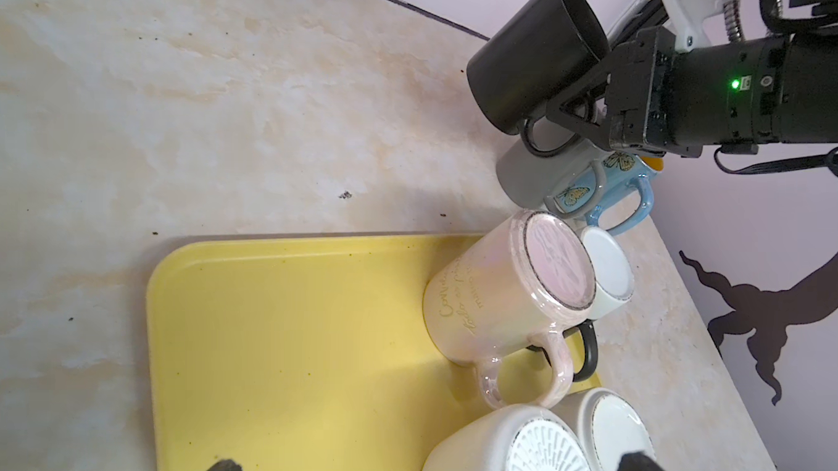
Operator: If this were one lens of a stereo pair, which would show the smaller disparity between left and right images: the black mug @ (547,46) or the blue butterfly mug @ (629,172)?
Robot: the blue butterfly mug
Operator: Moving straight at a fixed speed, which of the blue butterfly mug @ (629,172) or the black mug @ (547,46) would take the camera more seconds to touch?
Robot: the blue butterfly mug
